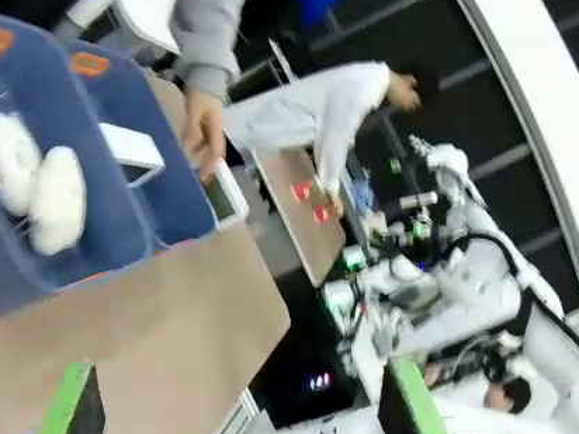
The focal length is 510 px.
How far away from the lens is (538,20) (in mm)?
3937

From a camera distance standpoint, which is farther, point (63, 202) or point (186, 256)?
point (186, 256)

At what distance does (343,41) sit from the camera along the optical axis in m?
4.617

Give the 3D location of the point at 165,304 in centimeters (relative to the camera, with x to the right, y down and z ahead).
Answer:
(-16.7, 11.8, 66.7)

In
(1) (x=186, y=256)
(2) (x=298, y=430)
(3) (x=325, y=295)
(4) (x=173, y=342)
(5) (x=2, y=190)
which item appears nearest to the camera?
(5) (x=2, y=190)

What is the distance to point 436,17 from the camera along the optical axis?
14.230 feet

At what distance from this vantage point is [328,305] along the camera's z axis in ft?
6.537

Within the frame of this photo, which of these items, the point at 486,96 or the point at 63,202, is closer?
the point at 63,202

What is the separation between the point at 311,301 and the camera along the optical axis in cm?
202.6

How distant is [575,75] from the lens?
3.930 m

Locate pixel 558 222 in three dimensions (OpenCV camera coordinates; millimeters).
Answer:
(2538, 34, 4346)

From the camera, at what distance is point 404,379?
13.0 centimetres

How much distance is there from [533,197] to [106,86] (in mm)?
4466

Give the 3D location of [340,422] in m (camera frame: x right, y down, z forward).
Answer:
(0.104, 0.392, 0.923)

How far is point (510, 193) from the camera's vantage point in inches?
174.68

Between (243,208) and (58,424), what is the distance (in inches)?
32.73

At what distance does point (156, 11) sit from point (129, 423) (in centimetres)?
113.2

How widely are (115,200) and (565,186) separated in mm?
4488

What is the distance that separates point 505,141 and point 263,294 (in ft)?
13.145

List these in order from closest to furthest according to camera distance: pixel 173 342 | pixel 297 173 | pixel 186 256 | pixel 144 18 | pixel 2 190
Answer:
1. pixel 2 190
2. pixel 173 342
3. pixel 186 256
4. pixel 144 18
5. pixel 297 173

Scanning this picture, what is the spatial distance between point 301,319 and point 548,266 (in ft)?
11.123

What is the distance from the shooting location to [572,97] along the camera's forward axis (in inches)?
156.40

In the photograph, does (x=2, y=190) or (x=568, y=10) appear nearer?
(x=2, y=190)
